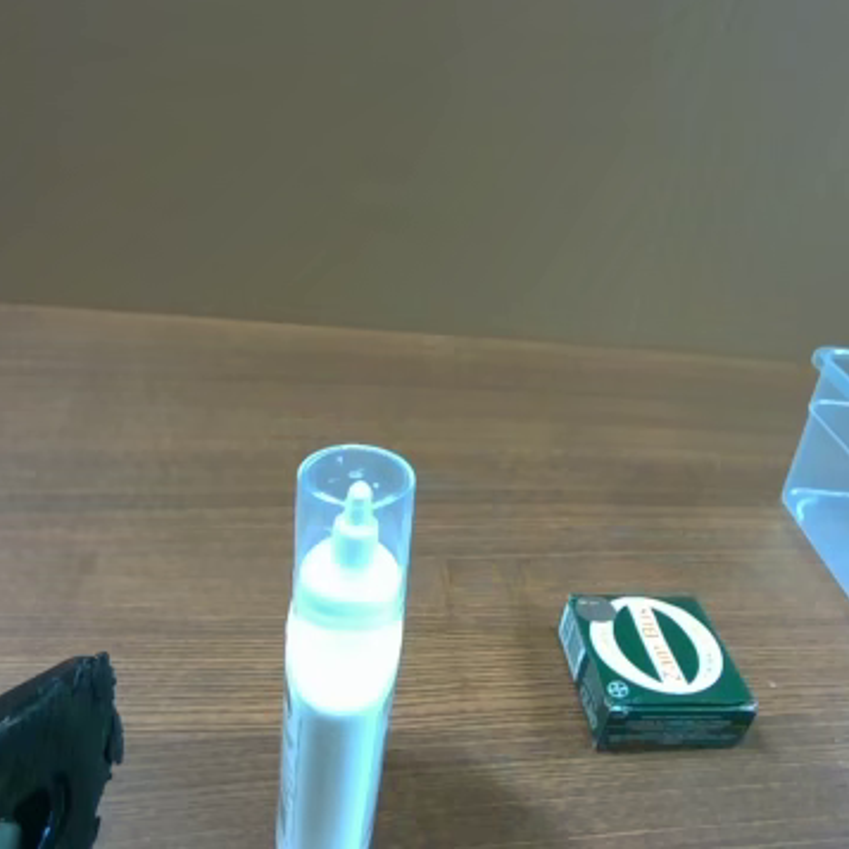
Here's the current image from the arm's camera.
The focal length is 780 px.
If a hook dragged the green box at (664,693) horizontally until it lined up with the picture's centre, would it move right or left?
left

Going by the picture, should the green box at (664,693) be shifted left or right to make it less off-centre?
left

